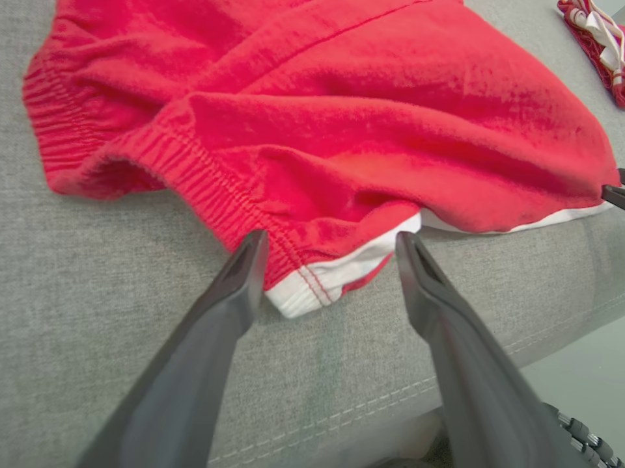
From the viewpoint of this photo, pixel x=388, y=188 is 0.126 m away.
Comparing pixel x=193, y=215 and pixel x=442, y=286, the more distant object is pixel x=193, y=215.
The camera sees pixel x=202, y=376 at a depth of 0.066 m.
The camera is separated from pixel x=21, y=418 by 0.097 m.
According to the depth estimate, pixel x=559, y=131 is 0.181 m from the camera.
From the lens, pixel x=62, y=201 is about 0.111 m away.
